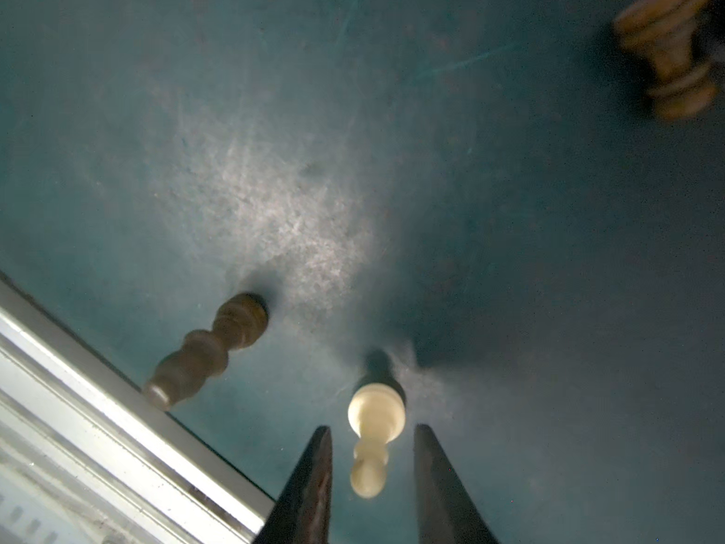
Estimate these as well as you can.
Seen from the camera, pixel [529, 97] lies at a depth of 8.7 cm.
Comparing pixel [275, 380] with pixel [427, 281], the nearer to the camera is pixel [427, 281].
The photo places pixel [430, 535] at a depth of 7.5 cm.
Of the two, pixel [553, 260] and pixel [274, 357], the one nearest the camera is pixel [553, 260].
